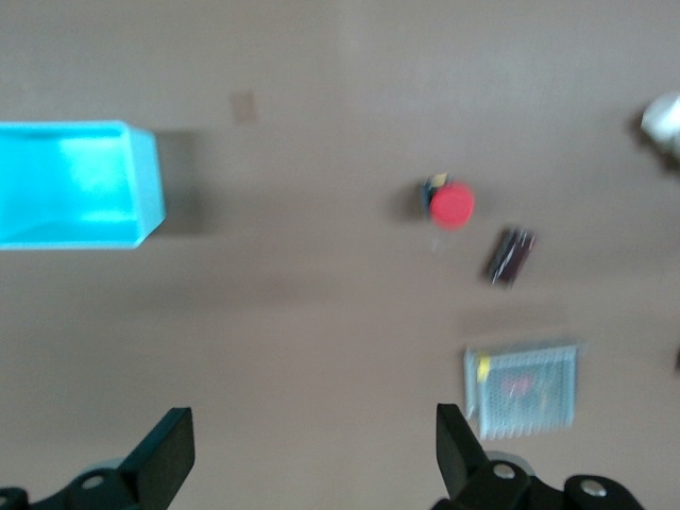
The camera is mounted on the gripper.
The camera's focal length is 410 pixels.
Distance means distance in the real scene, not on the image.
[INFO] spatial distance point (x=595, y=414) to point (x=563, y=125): 14 inches
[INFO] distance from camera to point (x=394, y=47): 16 inches
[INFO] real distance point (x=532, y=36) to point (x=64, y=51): 18 inches
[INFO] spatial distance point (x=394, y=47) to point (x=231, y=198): 9 inches
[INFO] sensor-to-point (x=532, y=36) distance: 16 inches
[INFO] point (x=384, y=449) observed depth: 21 inches
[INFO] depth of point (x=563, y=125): 17 inches
